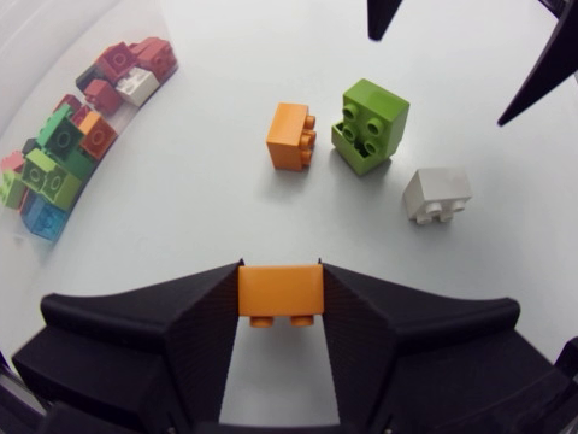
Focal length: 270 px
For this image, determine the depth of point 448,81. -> ~192 mm
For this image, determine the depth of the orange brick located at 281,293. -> ~98 mm
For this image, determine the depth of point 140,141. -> ~206 mm
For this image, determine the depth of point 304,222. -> ~166 mm
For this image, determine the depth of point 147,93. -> ~217 mm
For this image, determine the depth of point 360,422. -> ~48 mm
